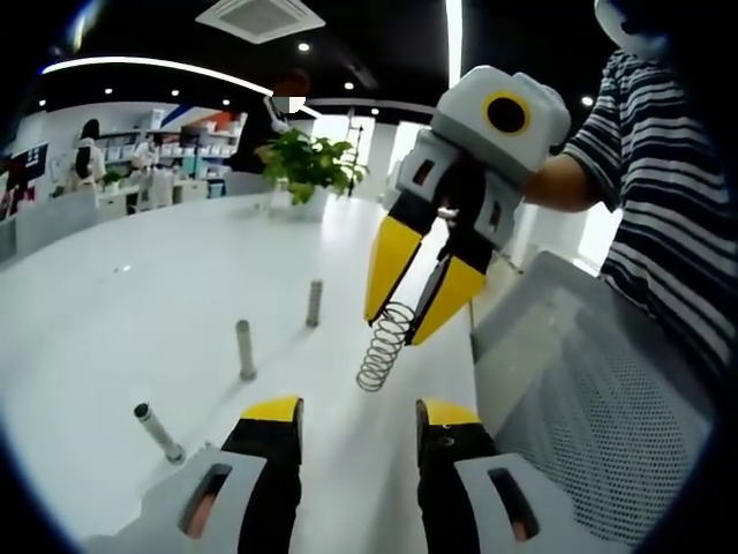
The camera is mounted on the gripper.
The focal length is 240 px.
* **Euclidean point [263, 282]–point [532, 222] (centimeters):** 489.4
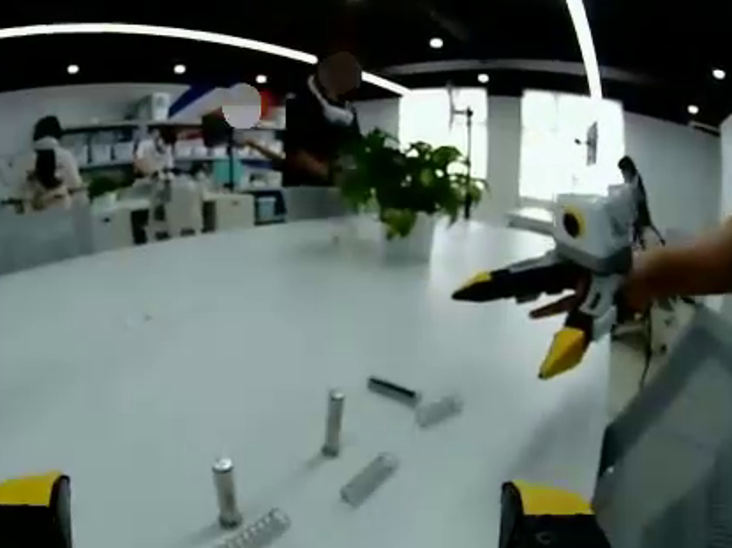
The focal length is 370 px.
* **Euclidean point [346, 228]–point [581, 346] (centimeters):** 118.7
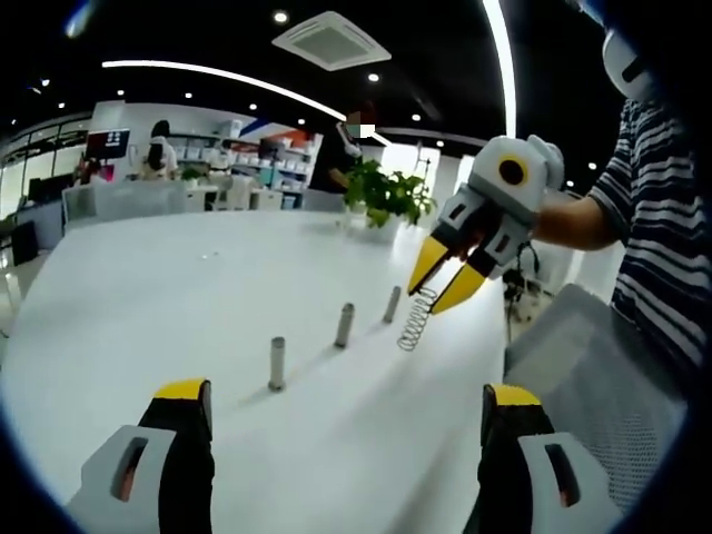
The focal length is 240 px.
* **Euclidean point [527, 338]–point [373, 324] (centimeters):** 27.6
